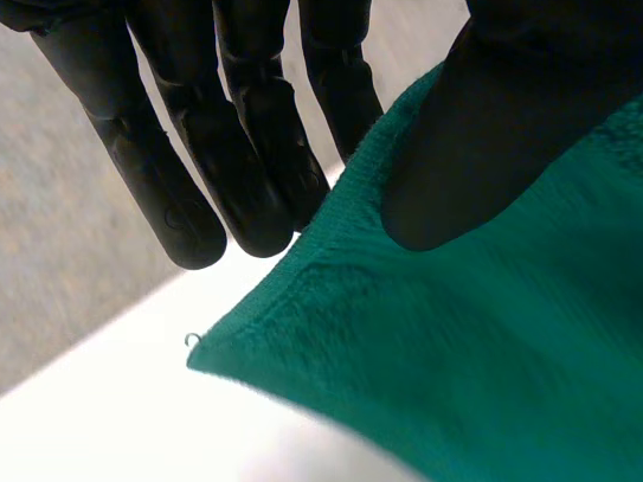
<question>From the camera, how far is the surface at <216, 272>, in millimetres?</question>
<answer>556 millimeters</answer>
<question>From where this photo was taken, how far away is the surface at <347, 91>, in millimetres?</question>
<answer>149 millimeters</answer>
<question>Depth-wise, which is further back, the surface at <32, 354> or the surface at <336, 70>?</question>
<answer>The surface at <32, 354></answer>
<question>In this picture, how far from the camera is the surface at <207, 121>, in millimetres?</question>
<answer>129 millimeters</answer>
